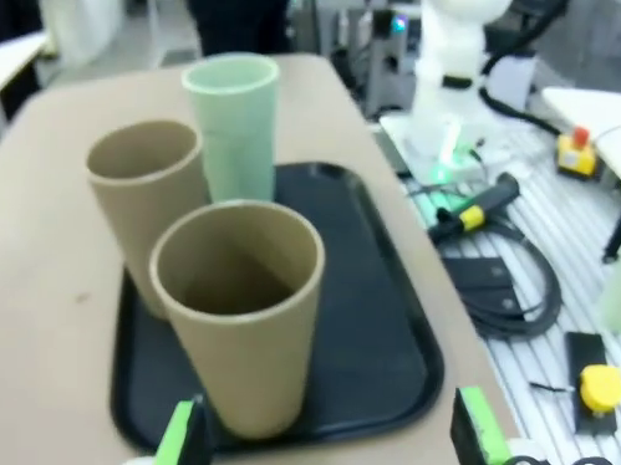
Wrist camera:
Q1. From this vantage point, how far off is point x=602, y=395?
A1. 43.7cm

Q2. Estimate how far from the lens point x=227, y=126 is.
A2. 39.1cm

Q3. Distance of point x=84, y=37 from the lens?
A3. 320.6cm

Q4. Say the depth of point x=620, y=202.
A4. 77.1cm

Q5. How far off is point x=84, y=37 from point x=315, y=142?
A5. 353.4cm

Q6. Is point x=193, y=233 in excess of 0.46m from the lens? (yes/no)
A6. no

